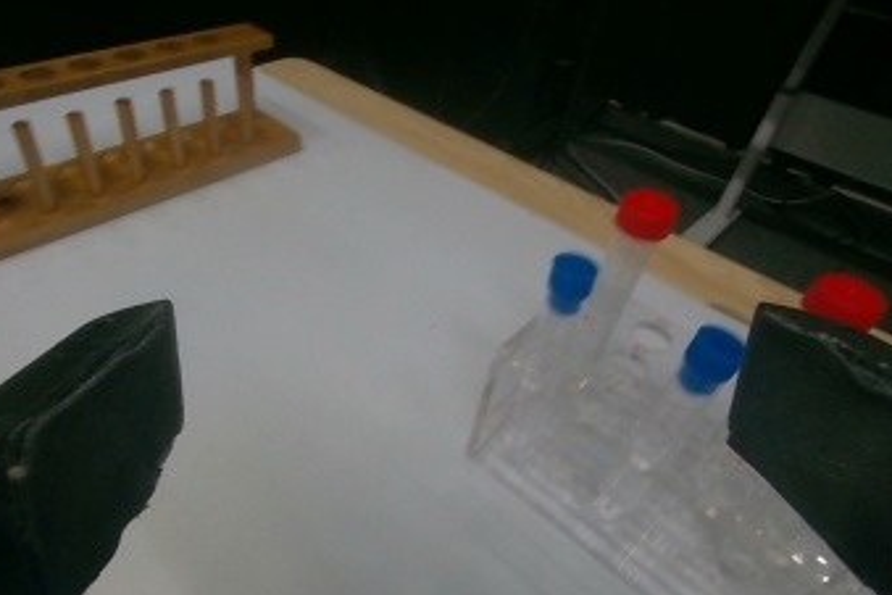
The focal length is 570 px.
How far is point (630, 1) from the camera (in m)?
1.56
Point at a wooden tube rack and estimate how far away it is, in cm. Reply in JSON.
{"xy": [27, 209], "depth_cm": 36.5}
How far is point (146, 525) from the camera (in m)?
0.24
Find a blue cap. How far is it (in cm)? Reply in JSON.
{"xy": [711, 354], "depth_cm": 17.7}
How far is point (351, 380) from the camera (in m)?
0.30
